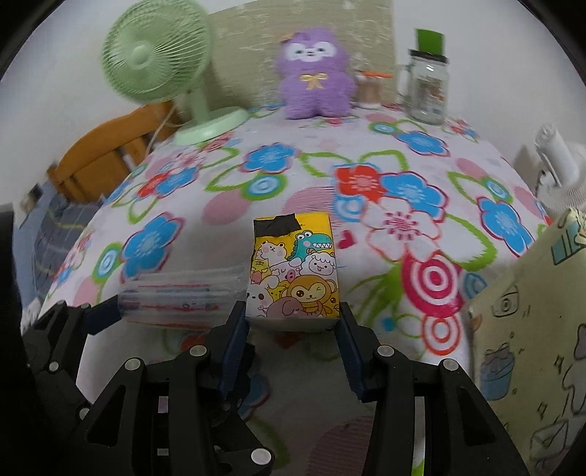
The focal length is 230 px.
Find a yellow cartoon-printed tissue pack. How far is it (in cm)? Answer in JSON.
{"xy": [293, 293], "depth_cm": 11.3}
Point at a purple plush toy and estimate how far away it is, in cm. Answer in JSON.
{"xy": [316, 86], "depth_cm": 30.4}
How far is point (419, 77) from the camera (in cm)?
25.1
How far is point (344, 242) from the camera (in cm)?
16.5
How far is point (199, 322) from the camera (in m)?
0.127
